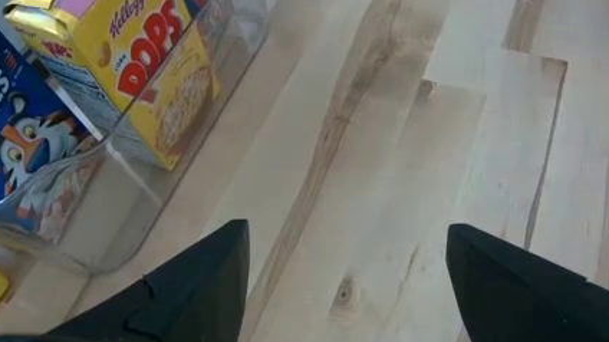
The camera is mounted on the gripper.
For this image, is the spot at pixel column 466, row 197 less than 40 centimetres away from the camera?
Yes
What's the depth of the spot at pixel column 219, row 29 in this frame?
31.2 centimetres
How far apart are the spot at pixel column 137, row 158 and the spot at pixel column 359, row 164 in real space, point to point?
13.6 centimetres
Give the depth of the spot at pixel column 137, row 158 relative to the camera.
28.3 centimetres
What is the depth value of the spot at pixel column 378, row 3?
35.9 centimetres
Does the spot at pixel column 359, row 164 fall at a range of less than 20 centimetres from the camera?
No
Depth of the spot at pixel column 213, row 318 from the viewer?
8.0 centimetres
